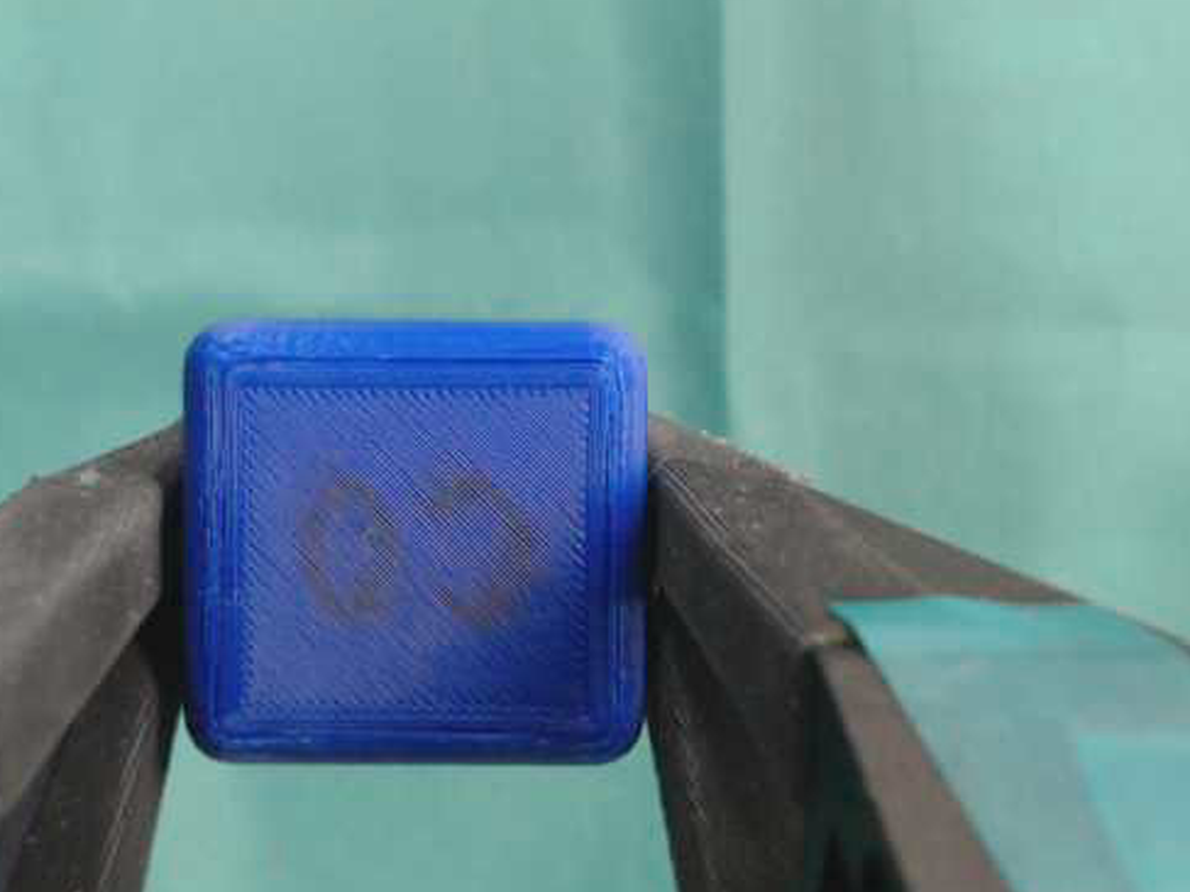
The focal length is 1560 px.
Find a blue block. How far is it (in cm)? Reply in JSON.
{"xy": [416, 494], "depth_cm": 13.4}
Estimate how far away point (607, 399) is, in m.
0.134
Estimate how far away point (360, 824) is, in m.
0.388
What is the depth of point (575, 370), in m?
0.134
